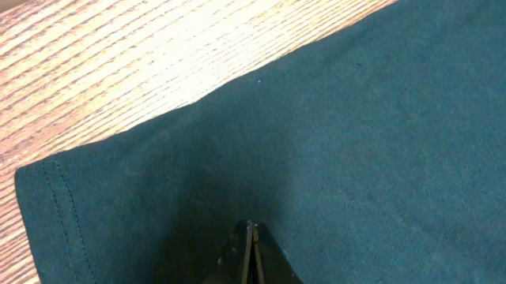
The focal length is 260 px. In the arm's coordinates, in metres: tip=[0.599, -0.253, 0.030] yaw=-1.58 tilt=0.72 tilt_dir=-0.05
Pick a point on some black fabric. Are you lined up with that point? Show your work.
Black fabric: pixel (341, 148)
Where the gripper would land if it went straight down: (249, 228)
Offset right in the image ≈ 0.049 m
Offset up in the image ≈ 0.040 m
Image right, in the arm's axes = (cos(yaw), sin(yaw)) = (cos(-1.58), sin(-1.58)) = (-0.009, -1.000)
Image up, in the arm's axes = (-sin(yaw), cos(yaw)) = (1.000, -0.009)
Move = offset right × image right + offset up × image up = 0.049 × (-0.009, -1.000) + 0.040 × (1.000, -0.009) = (0.040, -0.049) m
New position = tip + move = (0.599, -0.253) + (0.040, -0.049) = (0.639, -0.302) m
Length of the move = √(0.040² + (-0.049)²) = 0.063 m
Lined up (within 0.02 m)? 0.063 ≥ 0.02, so no
